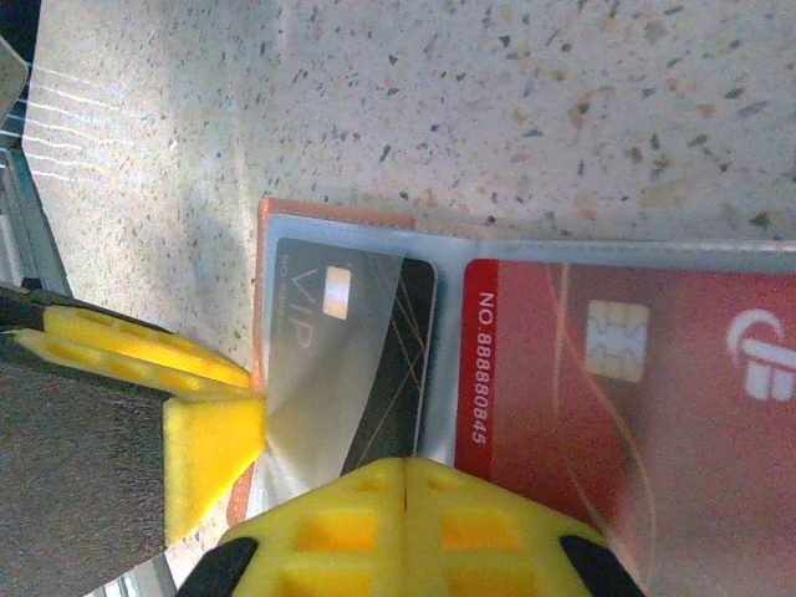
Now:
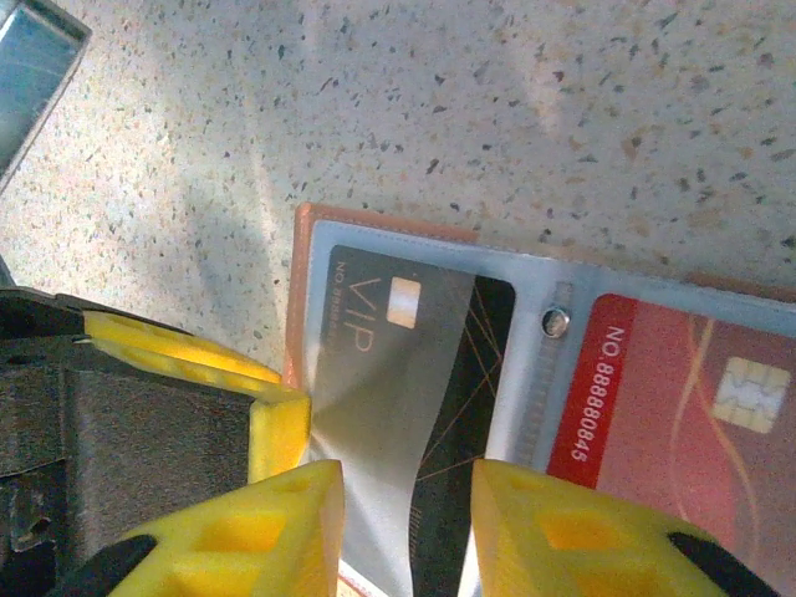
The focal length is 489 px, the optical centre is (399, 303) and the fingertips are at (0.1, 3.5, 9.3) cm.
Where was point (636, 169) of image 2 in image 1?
[583, 140]
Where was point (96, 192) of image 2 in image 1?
[125, 198]
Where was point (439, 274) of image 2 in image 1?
[367, 259]
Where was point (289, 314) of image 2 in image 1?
[255, 312]
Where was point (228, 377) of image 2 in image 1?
[166, 373]
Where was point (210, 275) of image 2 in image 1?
[203, 275]
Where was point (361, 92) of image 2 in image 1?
[326, 81]
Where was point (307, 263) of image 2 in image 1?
[263, 258]
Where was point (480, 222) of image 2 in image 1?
[427, 210]
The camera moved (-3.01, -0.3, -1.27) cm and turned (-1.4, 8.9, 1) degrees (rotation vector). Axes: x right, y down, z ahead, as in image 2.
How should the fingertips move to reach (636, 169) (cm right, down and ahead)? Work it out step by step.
Same point in image 1: (583, 140)
Lens distortion: small
Corrected for the turn = (583, 140) rotated by (1.4, -8.9, -1) degrees = (499, 132)
Parallax in x = 499 - 636 = -137 px
Pixels from centre = 499 - 399 = 100 px
Depth = (focal length * move right - pixels from centre * move ahead) / parallax = (489 * (-3.01) - 100 * (-1.27)) / (-137) = (-1471.89 - (-127)) / (-137) = -1344.89 / (-137) = 9.8 cm
Right of the camera = (x - centre x) * depth / focal length = (636 - 399) * 9.8 / 489 = 4.7 cm
Down from the camera = (y - centre y) * depth / focal length = (169 - 303) * 9.8 / 489 = -2.7 cm
Offset = (right, down, depth) - fingertips = (4.7, -2.7, 9.8) - (0.1, 3.5, 9.3) = (4.6, -6.2, 0.5) cm
Between the fingers? no
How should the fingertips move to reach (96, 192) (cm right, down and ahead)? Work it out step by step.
Same point in image 1: (125, 198)
Lens distortion: small
Corrected for the turn = (125, 198) rotated by (1.4, -8.9, -1) degrees = (10, 179)
Parallax in x = 10 - 96 = -86 px
Pixels from centre = 10 - 399 = -389 px
Depth = (focal length * move right - pixels from centre * move ahead) / parallax = (489 * (-3.01) - (-389) * (-1.27)) / (-86) = (-1471.89 - 494.03) / (-86) = -1965.92 / (-86) = 22.9 cm
Right of the camera ≈ -14.4 cm
Down from the camera ≈ -5.3 cm
Offset = (right, down, depth) - fingertips = (-14.4, -5.3, 22.9) - (0.1, 3.5, 9.3) = (-14.5, -8.8, 13.6) cm
Between the fingers? no
